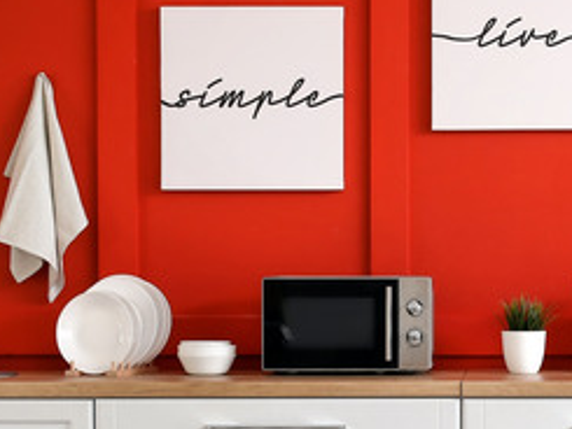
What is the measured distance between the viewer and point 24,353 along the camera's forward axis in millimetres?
3569

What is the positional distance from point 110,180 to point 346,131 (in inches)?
26.2

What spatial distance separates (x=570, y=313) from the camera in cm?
333

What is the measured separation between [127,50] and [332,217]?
0.73 meters

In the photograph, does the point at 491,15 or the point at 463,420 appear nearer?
the point at 463,420

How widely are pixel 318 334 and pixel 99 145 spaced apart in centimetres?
87

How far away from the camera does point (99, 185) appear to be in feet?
11.7

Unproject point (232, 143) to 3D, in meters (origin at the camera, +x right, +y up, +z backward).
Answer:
(-0.14, 0.19, -3.50)

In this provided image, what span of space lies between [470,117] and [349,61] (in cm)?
37

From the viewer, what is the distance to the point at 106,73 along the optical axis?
3562 millimetres

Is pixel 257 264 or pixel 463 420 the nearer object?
pixel 463 420

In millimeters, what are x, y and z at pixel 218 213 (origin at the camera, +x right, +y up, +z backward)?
(-181, 0, -3516)

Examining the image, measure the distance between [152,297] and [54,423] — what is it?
1.62 feet

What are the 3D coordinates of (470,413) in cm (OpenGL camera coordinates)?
(43, -47, -285)

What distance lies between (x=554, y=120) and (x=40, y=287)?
1506 mm

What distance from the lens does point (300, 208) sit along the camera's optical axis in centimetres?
347

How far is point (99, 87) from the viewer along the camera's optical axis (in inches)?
140

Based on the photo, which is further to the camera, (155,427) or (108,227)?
(108,227)

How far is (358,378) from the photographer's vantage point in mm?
3001

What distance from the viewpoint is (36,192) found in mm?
3484

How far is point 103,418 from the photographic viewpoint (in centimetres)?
301
